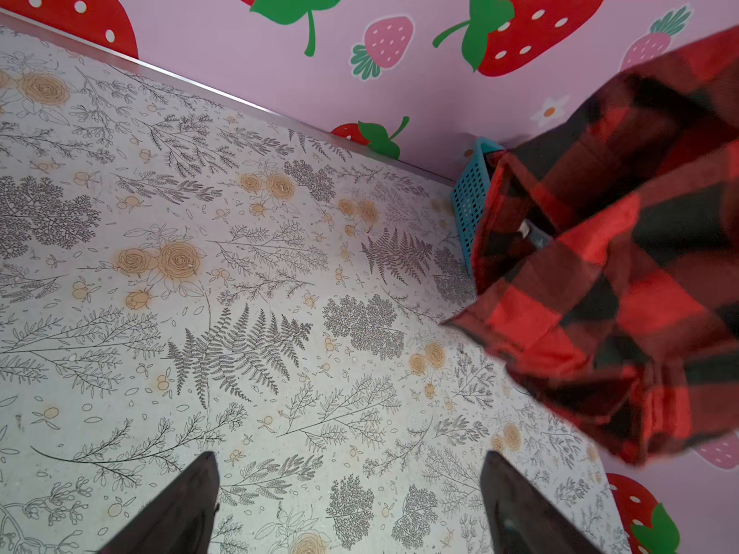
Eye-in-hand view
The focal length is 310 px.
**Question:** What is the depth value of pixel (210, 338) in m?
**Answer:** ~0.314 metres.

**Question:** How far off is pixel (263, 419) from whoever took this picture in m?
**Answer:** ~0.311 metres.

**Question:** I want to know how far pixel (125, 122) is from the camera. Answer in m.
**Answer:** ~0.352 metres.

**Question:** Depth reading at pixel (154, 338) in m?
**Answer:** ~0.288 metres.

